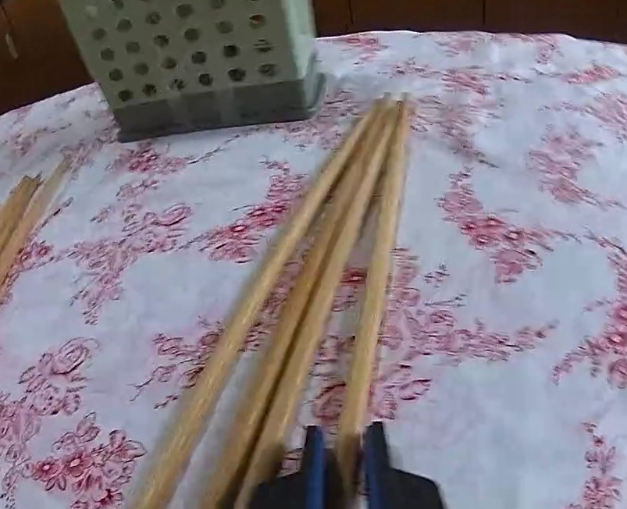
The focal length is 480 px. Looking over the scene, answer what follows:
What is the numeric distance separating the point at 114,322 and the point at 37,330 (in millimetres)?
39

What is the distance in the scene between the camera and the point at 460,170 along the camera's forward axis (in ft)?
0.63

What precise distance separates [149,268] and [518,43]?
0.888 ft

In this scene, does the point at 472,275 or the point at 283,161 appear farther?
the point at 283,161

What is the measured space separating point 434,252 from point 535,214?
0.04 metres

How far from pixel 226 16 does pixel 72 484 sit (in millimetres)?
200

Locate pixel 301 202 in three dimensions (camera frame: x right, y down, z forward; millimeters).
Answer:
(-5, -20, 185)

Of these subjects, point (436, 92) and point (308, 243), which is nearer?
point (308, 243)

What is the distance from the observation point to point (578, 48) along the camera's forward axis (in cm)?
28.0

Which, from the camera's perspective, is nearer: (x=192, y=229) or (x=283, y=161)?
(x=192, y=229)

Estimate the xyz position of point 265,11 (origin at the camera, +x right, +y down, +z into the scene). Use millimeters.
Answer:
(-23, -113, 202)

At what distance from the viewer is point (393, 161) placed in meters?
0.20

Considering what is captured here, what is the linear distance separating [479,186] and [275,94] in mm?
113

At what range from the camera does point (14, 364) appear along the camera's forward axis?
0.16 m

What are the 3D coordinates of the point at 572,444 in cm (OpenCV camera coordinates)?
(6.7, 4.7, 10.4)

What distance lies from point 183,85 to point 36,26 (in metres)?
1.44

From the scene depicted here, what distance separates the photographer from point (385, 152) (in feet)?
0.67

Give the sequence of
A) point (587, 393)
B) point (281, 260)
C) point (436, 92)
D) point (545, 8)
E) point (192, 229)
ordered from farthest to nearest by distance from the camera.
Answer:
1. point (545, 8)
2. point (436, 92)
3. point (192, 229)
4. point (281, 260)
5. point (587, 393)

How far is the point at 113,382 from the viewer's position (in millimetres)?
143

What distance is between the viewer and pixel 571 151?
0.636 ft

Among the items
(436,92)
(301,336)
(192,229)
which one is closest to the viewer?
(301,336)

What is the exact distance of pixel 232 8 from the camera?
0.660ft

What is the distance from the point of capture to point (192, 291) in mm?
166
